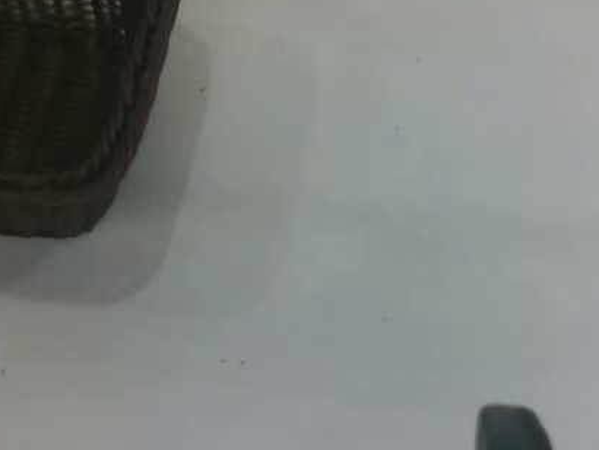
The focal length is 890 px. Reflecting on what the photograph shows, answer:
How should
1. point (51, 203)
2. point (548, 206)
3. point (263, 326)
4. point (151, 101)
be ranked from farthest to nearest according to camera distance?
point (548, 206) > point (263, 326) > point (151, 101) > point (51, 203)

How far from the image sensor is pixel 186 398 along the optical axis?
0.44 m

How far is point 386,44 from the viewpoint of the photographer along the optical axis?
1.886ft

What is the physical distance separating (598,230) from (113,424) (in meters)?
0.29

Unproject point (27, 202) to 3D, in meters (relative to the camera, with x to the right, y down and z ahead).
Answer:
(-0.117, -0.010, 0.388)

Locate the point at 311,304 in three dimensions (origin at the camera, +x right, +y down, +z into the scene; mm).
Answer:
(7, 43, 474)

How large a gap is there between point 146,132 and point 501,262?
22.0cm

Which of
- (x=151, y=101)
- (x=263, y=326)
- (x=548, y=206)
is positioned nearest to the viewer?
(x=151, y=101)

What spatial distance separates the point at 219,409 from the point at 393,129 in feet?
0.67

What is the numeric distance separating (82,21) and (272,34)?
117 millimetres

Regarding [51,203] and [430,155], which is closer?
[51,203]

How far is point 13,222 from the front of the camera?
448 mm

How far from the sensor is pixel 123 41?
545 millimetres

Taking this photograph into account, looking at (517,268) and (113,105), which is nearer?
(113,105)

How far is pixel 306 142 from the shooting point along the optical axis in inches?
20.90

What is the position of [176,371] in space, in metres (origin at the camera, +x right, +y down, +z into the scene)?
(-0.062, 0.075, 0.451)

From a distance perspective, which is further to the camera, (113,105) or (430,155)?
(430,155)

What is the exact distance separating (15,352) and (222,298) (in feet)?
0.35

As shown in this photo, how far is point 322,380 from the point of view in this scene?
451mm

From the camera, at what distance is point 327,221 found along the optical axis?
0.50 meters

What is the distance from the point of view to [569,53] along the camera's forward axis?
22.72 inches

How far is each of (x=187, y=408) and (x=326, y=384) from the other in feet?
0.23

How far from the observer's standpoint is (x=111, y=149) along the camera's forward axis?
40.5 cm
